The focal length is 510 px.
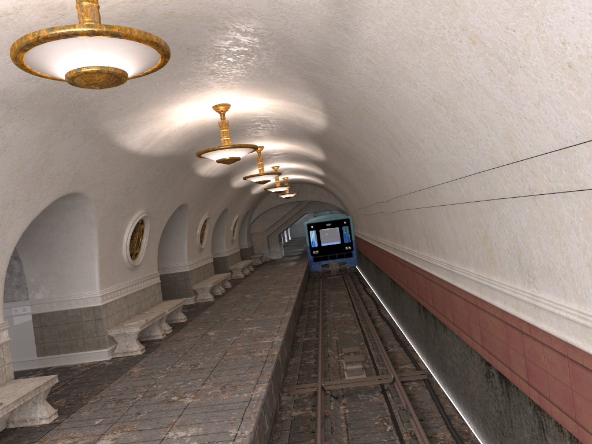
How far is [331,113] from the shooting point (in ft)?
24.3

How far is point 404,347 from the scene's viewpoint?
10.9 m

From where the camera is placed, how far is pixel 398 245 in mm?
10517

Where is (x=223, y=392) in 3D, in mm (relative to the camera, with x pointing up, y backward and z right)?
(-2117, -6354, -899)

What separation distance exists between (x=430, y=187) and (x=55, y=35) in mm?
4314

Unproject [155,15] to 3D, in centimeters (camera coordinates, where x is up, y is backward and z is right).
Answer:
(188, -467, -128)

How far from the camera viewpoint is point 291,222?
29983 mm

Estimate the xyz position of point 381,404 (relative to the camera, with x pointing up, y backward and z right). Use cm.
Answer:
(-296, -833, 140)

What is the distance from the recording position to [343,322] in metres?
15.1

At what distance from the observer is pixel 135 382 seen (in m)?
7.37

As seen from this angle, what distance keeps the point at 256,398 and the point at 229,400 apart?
33 centimetres

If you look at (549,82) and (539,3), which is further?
(549,82)

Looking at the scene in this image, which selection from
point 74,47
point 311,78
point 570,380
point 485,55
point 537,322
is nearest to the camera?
point 485,55

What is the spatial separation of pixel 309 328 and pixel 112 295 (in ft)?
20.8

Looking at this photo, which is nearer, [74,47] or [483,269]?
[74,47]

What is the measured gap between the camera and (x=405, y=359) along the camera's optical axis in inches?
401

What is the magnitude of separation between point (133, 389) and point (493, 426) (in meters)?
4.62

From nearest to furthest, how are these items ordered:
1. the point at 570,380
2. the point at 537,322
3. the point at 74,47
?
the point at 74,47
the point at 570,380
the point at 537,322

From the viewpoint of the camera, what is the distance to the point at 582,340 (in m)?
3.14

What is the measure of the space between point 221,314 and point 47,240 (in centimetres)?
474

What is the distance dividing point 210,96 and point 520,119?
5477 millimetres

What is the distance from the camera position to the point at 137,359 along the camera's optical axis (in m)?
8.78

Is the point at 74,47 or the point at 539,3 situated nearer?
the point at 539,3
